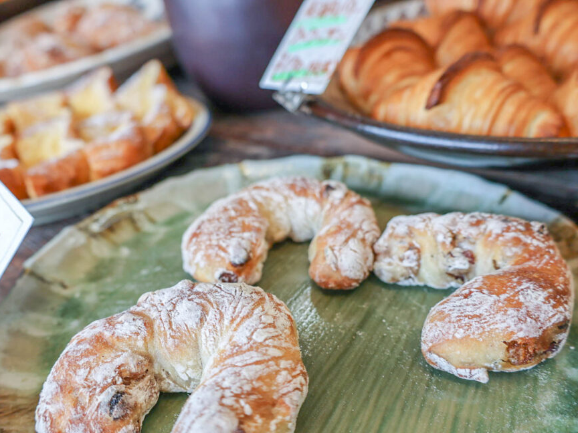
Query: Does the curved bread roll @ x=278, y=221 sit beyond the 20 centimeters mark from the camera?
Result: yes
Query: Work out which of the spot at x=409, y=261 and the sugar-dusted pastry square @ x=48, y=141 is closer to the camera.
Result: spot at x=409, y=261
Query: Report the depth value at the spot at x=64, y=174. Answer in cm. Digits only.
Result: 46.7
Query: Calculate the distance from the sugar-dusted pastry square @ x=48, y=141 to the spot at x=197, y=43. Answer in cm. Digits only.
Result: 14.4
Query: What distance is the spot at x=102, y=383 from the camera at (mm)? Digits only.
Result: 298
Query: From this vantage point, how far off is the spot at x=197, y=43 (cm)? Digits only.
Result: 53.0
